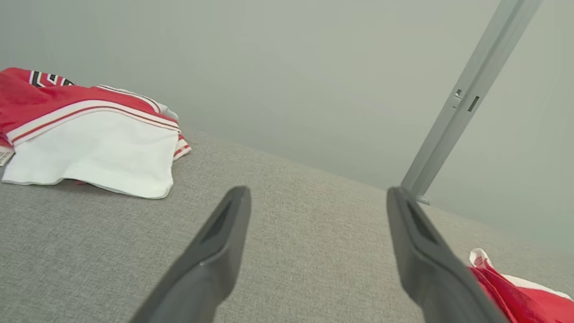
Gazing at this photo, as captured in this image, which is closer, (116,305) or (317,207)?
(116,305)

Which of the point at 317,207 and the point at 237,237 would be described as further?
the point at 317,207

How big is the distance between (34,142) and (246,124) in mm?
484

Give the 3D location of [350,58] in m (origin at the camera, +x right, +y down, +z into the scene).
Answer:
(0.127, -0.206, 0.692)

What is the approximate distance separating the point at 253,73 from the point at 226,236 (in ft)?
2.202

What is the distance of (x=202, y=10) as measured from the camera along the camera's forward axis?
2.227 ft

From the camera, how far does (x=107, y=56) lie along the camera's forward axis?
0.732 metres

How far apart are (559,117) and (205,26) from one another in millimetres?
771

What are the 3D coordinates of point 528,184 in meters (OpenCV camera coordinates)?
(0.580, 0.053, 0.783)

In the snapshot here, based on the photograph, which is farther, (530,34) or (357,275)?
(530,34)

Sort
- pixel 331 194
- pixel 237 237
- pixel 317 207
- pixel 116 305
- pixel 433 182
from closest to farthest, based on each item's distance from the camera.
1. pixel 237 237
2. pixel 116 305
3. pixel 317 207
4. pixel 331 194
5. pixel 433 182

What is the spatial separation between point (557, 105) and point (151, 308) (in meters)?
0.890

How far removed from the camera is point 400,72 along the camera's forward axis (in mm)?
694

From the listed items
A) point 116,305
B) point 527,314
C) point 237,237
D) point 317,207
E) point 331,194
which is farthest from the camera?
point 331,194

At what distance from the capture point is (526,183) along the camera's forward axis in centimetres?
78.4

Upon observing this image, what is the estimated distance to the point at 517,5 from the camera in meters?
0.628

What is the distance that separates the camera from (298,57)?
2.296 feet

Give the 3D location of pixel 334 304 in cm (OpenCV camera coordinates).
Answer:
(3.8, 11.2, 26.3)

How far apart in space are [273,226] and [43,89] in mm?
261

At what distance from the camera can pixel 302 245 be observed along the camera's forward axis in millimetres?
312

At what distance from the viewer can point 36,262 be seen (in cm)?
22.7

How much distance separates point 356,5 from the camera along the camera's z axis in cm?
65.0

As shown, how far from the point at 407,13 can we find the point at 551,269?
495 mm
